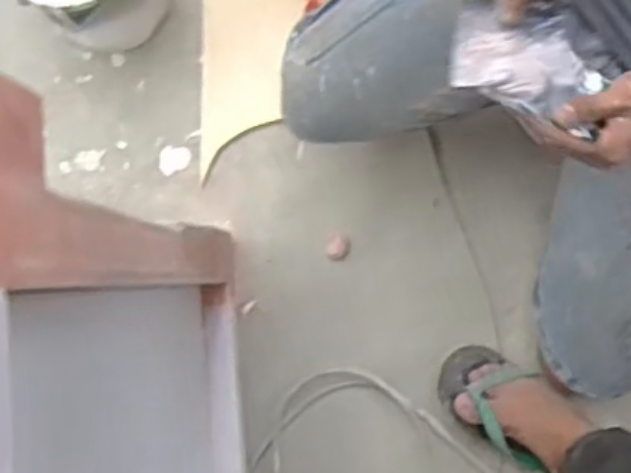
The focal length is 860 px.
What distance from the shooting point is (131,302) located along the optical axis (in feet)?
2.554

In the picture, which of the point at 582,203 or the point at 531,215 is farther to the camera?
the point at 531,215

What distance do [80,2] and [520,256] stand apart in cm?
61.2

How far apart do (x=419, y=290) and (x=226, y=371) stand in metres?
0.264

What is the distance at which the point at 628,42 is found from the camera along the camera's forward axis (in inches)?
31.83

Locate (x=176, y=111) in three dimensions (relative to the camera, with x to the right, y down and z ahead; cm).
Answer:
(-18.2, -16.4, 112.5)

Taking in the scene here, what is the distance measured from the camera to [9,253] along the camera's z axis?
394mm

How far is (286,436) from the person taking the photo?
1.080 meters

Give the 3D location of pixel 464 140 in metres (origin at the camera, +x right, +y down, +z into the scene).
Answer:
(0.191, -0.123, 1.090)

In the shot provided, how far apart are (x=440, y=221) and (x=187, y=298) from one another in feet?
1.121

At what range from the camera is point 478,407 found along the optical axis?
1.034m

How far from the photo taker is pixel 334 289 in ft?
3.588

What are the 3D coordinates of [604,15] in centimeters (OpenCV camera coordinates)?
(28.0, -21.4, 81.3)

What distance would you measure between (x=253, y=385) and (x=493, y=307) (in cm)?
31.9

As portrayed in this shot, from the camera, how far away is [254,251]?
1.130 meters

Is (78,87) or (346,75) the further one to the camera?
(78,87)

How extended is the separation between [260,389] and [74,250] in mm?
631

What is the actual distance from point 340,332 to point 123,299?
396mm

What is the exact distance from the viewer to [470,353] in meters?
1.061

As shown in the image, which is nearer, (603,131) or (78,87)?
(603,131)

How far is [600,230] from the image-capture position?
909mm

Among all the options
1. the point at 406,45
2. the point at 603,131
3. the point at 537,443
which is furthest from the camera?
the point at 537,443

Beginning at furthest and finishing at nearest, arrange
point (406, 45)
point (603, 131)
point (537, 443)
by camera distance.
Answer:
point (537, 443) > point (406, 45) > point (603, 131)
